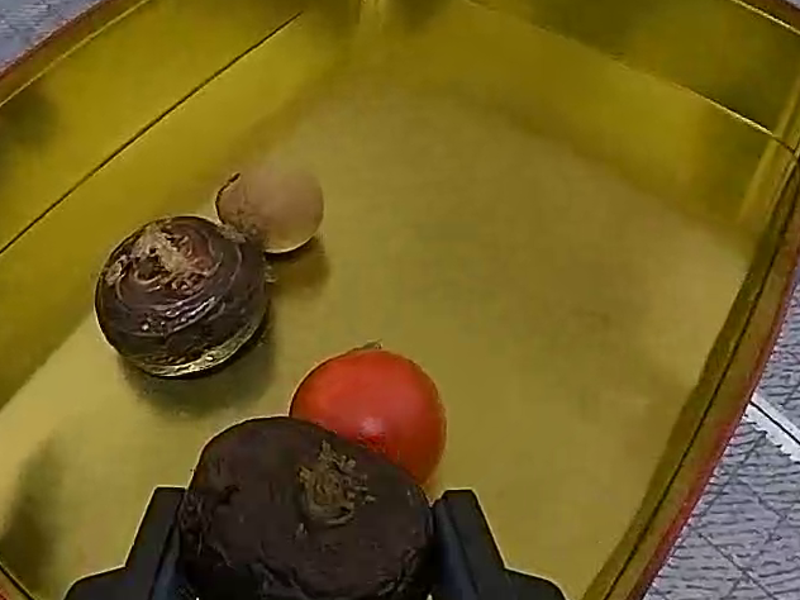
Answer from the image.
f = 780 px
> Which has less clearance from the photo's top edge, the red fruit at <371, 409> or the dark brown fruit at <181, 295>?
the dark brown fruit
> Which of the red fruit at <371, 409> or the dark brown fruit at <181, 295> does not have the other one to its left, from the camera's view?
the dark brown fruit
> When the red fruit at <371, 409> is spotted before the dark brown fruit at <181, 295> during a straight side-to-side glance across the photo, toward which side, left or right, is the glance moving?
left
